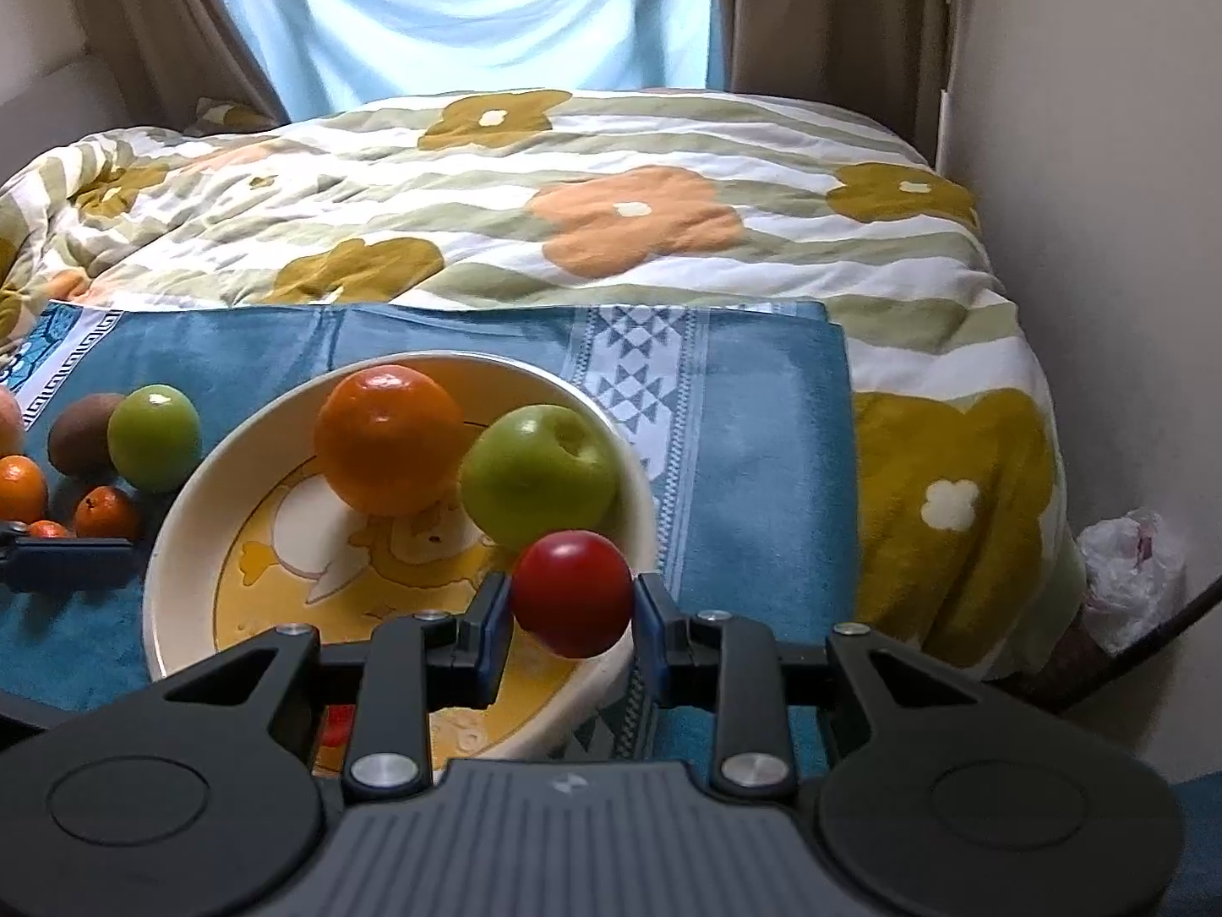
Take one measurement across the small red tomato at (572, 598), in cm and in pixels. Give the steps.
True size ~ 2.8 cm
Opposite edges: (572, 531), (572, 657)
Size in the image = 657 - 531 = 126 px
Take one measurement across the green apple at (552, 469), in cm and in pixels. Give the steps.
True size ~ 5.8 cm
Opposite edges: (460, 496), (615, 452)
Size in the image = sqrt((615 - 460)**2 + (496 - 452)**2) = 161 px
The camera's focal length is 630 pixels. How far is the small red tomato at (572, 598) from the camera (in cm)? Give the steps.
Depth = focal length * true size / size in the image = 630 * 2.8 / 126 = 14.0 cm
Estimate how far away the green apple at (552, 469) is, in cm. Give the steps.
Depth = focal length * true size / size in the image = 630 * 5.8 / 161 = 22.7 cm
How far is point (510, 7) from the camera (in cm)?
128.4
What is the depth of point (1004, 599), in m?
0.419
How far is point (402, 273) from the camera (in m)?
0.761
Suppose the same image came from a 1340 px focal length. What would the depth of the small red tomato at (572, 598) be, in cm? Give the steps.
Depth = focal length * true size / size in the image = 1340 * 2.8 / 126 = 29.8 cm
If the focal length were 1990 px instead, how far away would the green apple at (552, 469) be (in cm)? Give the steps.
Depth = focal length * true size / size in the image = 1990 * 5.8 / 161 = 71.7 cm
